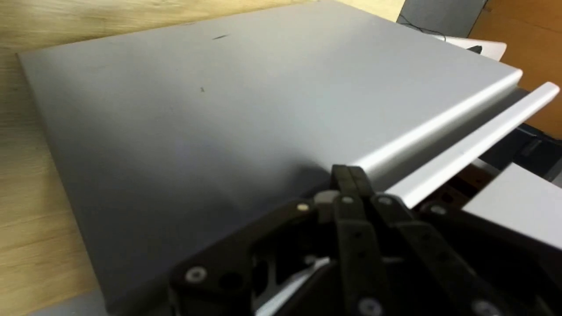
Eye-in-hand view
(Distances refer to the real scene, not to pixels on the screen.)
Distance of the spot at 456,268 relative to the spot at 412,224?
2.3 centimetres
distance from the spot at 527,18 to the spot at 516,20?
A) 1.9 centimetres
B) 7.4 centimetres
C) 14.7 centimetres
D) 3.7 centimetres
B) 7.4 centimetres
Estimate depth: the spot at 240,168.
A) 17.7 centimetres
B) 31.3 centimetres
A) 17.7 centimetres
how far is it the spot at 240,168 to the spot at 365,243
A) 15.4 centimetres
B) 9.5 centimetres
B) 9.5 centimetres
Need depth of the spot at 354,218 from the camera.
A) 6.5 centimetres
B) 3.5 centimetres
C) 11.8 centimetres
D) 21.6 centimetres
C) 11.8 centimetres
